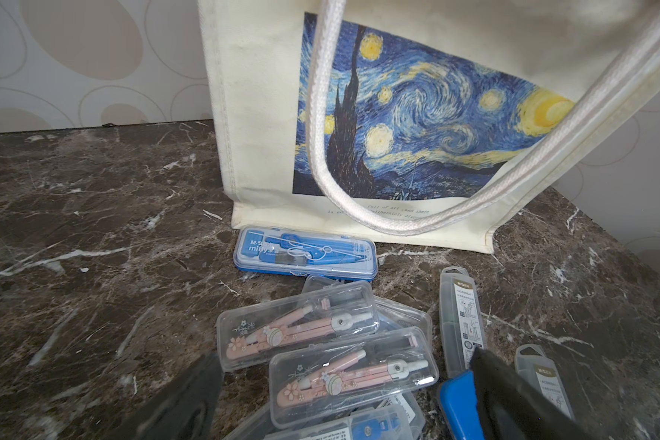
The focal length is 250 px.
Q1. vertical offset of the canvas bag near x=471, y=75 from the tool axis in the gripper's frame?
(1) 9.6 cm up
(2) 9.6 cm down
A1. 1

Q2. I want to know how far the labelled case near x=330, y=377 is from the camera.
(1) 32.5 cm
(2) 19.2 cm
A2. 2

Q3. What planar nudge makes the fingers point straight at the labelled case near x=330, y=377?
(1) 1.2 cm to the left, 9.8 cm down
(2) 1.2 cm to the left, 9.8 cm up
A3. 1

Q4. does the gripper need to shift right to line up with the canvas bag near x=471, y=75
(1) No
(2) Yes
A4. 2

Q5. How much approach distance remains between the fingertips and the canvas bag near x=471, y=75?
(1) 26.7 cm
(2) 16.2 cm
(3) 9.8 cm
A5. 2

